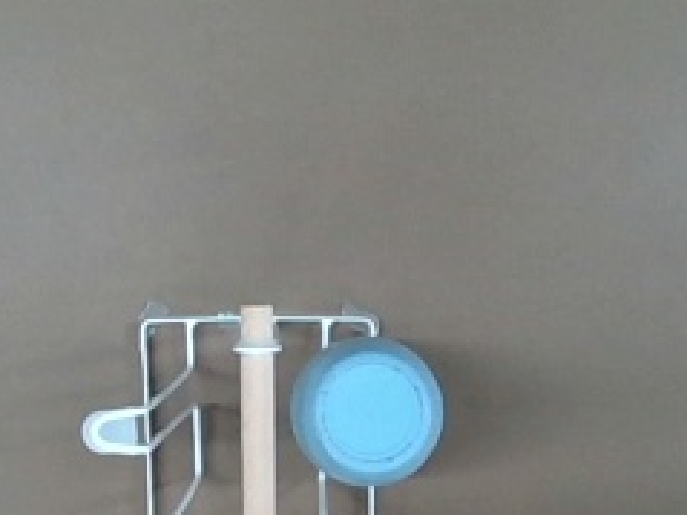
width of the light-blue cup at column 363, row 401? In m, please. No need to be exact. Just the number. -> 0.07
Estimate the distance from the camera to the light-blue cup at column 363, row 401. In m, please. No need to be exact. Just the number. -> 0.48
